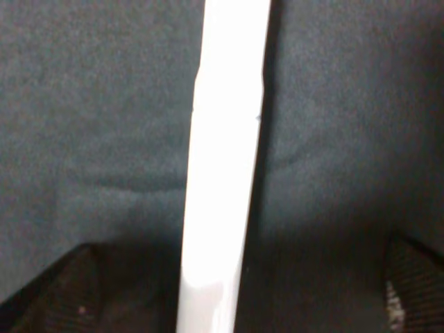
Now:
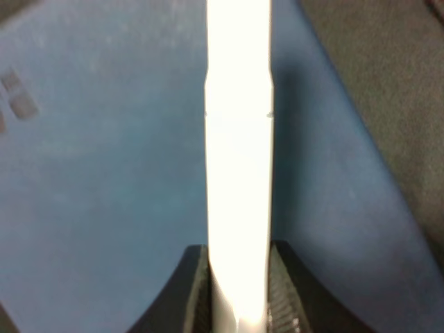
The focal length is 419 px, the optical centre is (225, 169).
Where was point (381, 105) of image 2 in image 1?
out of view
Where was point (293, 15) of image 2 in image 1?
out of view
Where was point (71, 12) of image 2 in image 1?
out of view
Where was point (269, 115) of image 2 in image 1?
moved
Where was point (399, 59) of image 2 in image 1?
out of view
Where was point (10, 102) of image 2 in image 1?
out of view
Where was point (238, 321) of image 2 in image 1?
out of view
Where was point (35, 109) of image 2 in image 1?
out of view
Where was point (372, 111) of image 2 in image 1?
out of view
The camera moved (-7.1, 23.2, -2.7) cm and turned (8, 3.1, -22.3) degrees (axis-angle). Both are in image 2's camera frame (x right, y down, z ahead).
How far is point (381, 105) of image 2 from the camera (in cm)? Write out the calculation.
In image 1: out of view, so can't triangulate
Estimated depth ≈ 17.0 cm
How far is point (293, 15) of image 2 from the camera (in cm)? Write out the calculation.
In image 1: out of view, so can't triangulate
Estimated depth ≈ 15.3 cm
